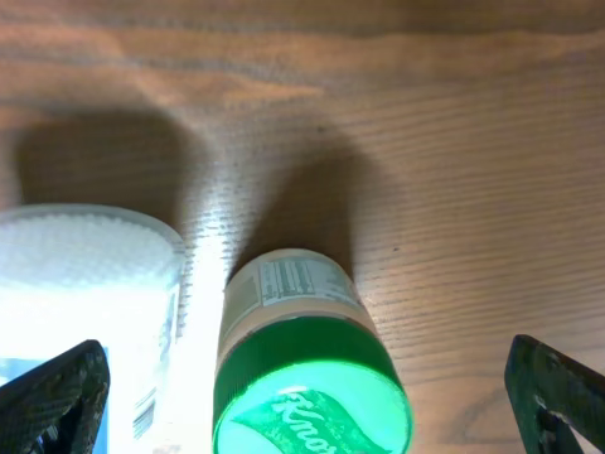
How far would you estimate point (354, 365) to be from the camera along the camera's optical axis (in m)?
0.124

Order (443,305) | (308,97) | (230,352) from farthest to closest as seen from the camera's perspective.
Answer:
(443,305) → (308,97) → (230,352)

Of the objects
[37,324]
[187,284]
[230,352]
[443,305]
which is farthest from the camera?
[443,305]

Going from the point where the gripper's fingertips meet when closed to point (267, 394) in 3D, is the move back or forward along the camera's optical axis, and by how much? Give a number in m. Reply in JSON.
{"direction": "forward", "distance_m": 0.028}

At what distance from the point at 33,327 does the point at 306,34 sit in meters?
0.143

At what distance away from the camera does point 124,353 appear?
0.129 metres

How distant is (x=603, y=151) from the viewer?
0.203 meters

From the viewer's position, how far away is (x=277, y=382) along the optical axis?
12.2cm

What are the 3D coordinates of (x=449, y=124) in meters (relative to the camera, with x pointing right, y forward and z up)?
(0.067, 0.187, 0.047)

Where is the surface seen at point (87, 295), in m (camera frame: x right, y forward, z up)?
(-0.066, 0.124, -0.021)

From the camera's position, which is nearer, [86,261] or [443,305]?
[86,261]

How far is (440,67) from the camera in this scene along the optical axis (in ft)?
0.584

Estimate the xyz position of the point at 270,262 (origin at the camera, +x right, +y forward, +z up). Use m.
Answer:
(-0.014, 0.182, -0.016)

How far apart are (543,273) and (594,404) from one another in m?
0.171

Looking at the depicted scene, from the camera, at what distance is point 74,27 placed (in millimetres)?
154

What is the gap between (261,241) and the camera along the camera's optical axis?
19.5 centimetres

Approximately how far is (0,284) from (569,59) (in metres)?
0.239

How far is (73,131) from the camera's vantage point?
0.167 m

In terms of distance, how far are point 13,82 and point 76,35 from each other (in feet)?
0.103

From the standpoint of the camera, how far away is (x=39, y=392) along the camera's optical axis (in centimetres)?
7.0

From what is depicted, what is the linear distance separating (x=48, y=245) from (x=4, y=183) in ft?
0.183

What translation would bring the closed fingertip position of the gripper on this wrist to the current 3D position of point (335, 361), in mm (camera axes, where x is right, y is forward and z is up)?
(11, 28, -6)

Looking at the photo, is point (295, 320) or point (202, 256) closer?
point (295, 320)

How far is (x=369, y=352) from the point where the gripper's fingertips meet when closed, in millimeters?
43

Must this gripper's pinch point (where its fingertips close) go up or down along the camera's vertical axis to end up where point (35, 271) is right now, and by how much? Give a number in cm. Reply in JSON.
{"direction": "up", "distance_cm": 2.1}

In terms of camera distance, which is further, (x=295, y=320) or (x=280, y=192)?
(x=280, y=192)

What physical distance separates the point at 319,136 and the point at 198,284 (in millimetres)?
91
